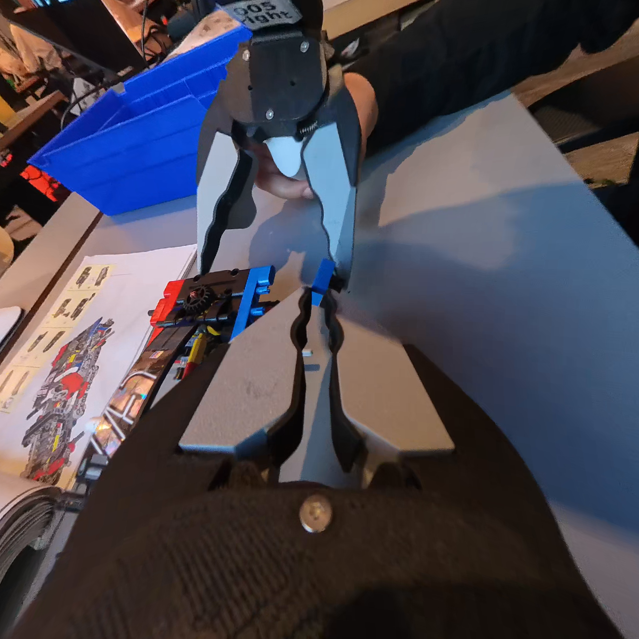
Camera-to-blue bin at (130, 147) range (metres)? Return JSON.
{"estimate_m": 0.328}
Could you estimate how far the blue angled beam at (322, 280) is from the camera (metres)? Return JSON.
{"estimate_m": 0.144}
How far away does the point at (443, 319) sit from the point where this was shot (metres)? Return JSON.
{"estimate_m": 0.177}
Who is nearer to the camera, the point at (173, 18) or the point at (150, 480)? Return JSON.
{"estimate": "point at (150, 480)"}
